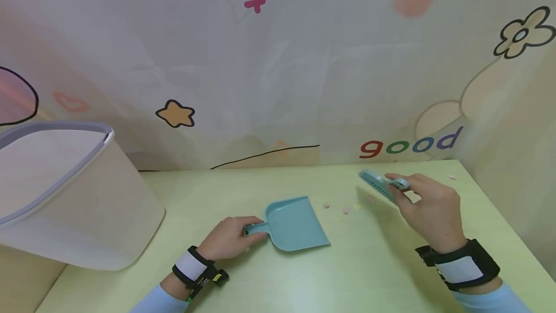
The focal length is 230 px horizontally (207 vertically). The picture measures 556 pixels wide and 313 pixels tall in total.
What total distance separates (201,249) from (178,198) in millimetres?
260

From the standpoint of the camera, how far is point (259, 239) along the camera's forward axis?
0.487 metres

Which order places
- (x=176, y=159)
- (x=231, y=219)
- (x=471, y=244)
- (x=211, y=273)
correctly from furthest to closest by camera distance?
(x=176, y=159) > (x=231, y=219) > (x=211, y=273) > (x=471, y=244)

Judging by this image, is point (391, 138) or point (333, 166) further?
point (333, 166)

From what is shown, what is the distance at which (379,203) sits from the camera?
1.857ft

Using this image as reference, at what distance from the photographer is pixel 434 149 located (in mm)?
627

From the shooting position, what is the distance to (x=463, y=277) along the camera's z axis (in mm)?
318

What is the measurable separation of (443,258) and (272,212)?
13.14 inches

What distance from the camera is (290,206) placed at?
1.850ft

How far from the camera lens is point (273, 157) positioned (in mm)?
656

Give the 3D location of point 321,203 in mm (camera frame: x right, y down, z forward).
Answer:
(113, 135, 583)

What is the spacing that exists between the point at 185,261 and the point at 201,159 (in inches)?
13.06

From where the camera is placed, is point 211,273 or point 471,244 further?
point 211,273

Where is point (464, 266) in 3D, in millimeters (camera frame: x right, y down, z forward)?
(260, 170, 319)

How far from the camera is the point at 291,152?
2.098 feet

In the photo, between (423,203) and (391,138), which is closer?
(423,203)

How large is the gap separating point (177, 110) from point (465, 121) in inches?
27.58

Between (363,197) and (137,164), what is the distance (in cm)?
64.4

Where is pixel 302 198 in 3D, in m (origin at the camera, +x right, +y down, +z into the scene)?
(0.066, 0.123, 0.596)

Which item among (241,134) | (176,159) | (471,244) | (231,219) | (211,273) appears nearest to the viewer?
(471,244)

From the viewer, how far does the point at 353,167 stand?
0.660 meters

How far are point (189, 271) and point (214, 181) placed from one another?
31.2cm

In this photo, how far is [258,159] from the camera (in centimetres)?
66.7
